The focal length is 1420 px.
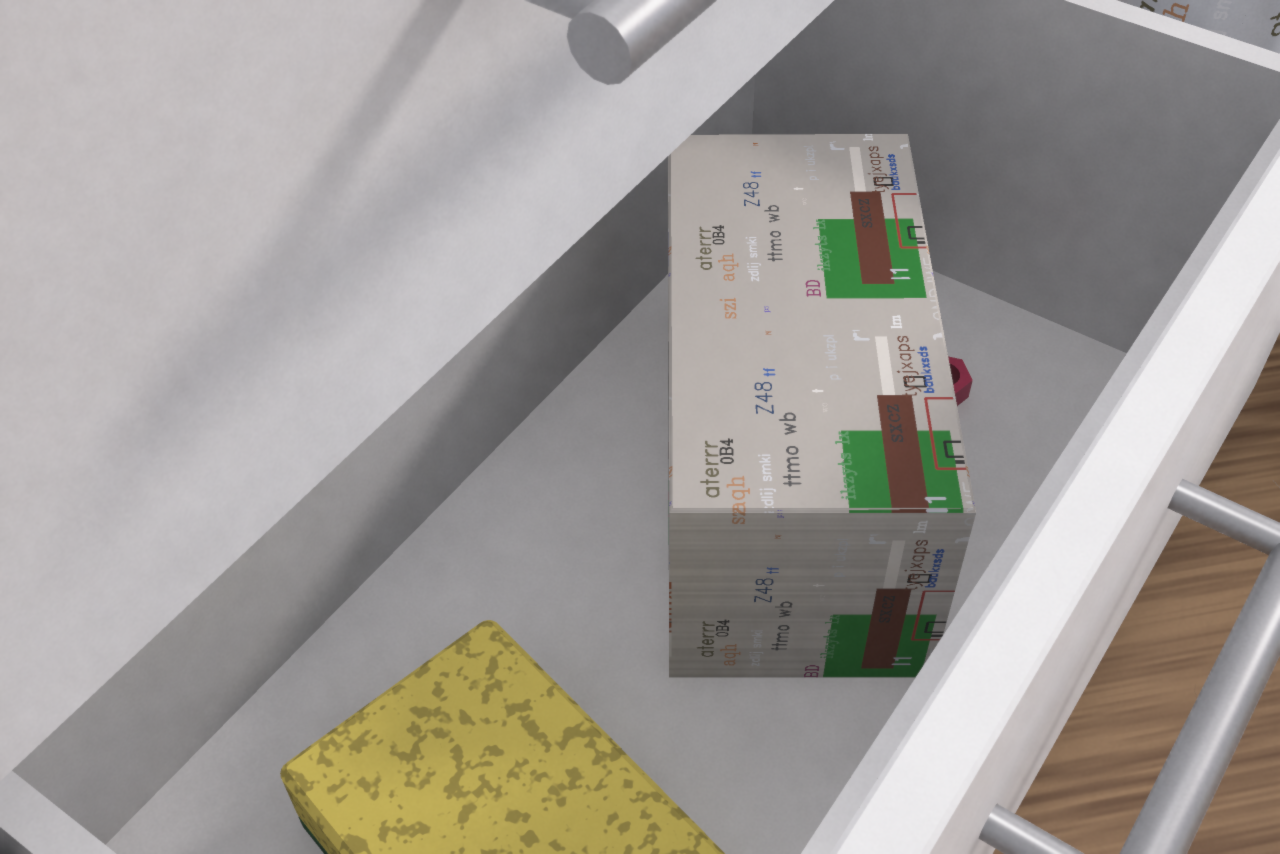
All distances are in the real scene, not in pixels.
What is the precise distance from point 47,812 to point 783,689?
0.20 metres

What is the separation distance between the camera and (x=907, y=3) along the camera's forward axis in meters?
0.43

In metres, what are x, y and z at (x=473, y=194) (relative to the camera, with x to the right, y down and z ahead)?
(-0.028, -0.039, 0.239)

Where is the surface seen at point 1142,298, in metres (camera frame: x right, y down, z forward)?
(0.159, -0.041, 0.450)

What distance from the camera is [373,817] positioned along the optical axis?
33.4 centimetres

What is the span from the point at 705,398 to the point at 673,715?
0.09m

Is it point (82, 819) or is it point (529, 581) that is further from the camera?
point (529, 581)

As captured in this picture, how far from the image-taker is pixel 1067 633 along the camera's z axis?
0.811ft

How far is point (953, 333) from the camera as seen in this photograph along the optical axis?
1.559ft

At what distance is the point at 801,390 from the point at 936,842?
0.535 ft

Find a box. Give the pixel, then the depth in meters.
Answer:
[807, 412], 0.352 meters

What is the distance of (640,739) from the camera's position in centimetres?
37.9

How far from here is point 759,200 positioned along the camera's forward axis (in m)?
0.41

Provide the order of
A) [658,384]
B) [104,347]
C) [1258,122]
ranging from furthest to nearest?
1. [658,384]
2. [1258,122]
3. [104,347]

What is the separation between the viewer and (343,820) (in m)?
0.33

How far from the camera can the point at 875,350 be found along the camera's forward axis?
0.37 metres

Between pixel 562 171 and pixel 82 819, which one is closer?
pixel 562 171

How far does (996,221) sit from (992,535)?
0.359 feet
